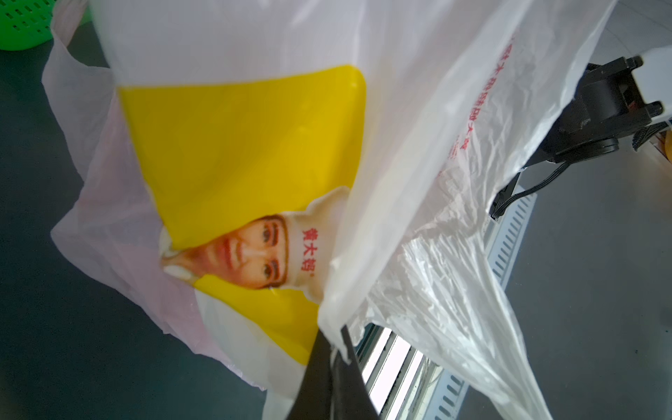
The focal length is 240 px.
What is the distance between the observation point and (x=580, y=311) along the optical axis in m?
0.355

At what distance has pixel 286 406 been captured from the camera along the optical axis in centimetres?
13.8

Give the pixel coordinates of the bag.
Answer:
[237, 145]

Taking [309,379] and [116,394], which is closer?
[309,379]

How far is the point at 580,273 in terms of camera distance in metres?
0.370

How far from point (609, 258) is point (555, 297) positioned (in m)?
0.148

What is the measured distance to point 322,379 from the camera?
0.218 feet

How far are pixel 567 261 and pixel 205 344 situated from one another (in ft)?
1.684

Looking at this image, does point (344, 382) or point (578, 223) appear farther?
point (578, 223)

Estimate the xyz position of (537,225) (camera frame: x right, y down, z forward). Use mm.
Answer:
(319, 32, 367)

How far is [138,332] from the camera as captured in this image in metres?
0.215

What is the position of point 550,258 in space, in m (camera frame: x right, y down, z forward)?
(0.333, 0.079, 0.360)

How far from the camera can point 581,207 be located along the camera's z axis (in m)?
0.401

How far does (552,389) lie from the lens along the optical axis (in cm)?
31.6

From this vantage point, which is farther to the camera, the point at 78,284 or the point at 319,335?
the point at 78,284

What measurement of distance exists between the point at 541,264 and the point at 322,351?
42.5cm

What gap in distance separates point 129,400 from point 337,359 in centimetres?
25.0

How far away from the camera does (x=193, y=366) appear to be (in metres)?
0.221
